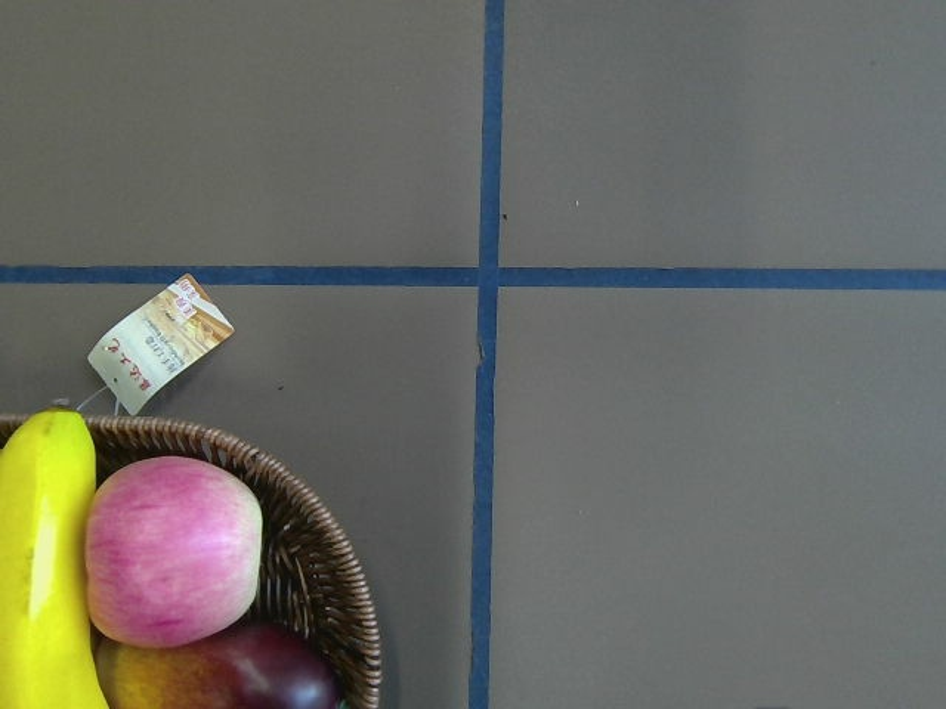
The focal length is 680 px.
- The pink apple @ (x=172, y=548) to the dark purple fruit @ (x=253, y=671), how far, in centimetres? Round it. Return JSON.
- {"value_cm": 7}
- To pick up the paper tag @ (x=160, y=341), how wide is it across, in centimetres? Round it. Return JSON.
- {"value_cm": 4}
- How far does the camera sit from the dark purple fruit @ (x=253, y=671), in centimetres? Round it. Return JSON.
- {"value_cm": 31}
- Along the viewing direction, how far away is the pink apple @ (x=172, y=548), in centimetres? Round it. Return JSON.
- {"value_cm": 28}
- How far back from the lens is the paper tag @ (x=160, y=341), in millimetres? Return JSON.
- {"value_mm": 365}
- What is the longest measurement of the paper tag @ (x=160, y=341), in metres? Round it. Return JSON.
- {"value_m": 0.07}
